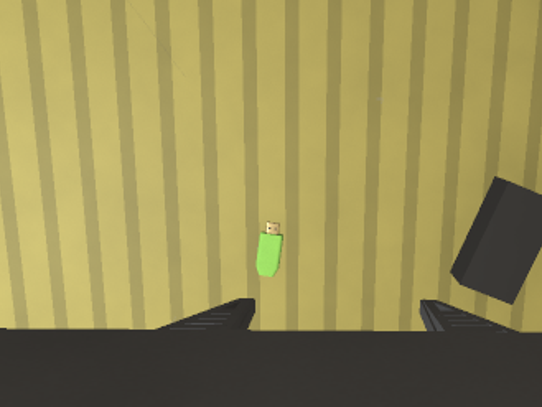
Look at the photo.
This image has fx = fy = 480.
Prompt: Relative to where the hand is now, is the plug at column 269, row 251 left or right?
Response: left

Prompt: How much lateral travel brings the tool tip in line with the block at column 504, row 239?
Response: 10.0 cm to the right

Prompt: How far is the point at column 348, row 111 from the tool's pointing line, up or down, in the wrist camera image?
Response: 6.7 cm up

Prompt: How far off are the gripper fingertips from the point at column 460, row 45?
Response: about 19.8 cm

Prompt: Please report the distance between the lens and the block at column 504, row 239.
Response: about 28.8 cm

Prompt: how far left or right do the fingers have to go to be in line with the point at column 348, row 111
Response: 0.6 cm to the right

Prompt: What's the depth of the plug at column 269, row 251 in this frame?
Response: about 30.4 cm

